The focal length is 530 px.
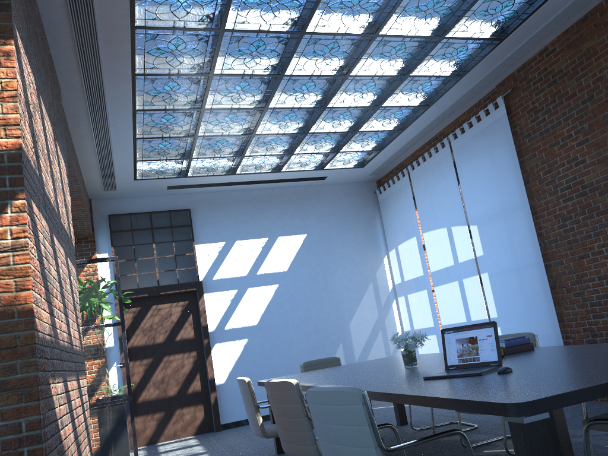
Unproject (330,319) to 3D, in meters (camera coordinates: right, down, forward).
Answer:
(0.47, 1.25, 9.41)

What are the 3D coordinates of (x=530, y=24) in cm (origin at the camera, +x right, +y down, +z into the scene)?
(236, -235, 549)

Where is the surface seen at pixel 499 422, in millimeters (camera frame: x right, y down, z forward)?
(2064, 1835, 5568)

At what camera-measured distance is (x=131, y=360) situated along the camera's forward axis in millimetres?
8339

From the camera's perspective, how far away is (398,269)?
964 cm

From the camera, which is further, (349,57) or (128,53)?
(349,57)

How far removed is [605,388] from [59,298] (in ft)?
10.4

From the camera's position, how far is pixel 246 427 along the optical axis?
8.35 meters

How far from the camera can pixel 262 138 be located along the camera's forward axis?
289 inches

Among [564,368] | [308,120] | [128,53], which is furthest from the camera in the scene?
[308,120]

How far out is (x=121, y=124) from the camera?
20.4 feet

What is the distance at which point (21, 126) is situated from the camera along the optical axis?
2.75 metres

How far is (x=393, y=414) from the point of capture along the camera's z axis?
23.6 feet

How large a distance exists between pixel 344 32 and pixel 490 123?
277cm

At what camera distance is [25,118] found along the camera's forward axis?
292 cm

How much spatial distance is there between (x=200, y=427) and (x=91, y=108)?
17.0ft

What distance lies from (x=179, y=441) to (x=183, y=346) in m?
1.47

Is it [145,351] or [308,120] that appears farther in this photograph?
[145,351]

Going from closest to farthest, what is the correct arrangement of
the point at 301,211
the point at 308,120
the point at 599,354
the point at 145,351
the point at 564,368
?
the point at 564,368
the point at 599,354
the point at 308,120
the point at 145,351
the point at 301,211

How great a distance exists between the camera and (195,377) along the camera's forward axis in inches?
337

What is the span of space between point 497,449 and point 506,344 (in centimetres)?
112

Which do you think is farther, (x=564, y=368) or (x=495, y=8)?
(x=495, y=8)

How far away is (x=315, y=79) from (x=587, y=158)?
307 centimetres
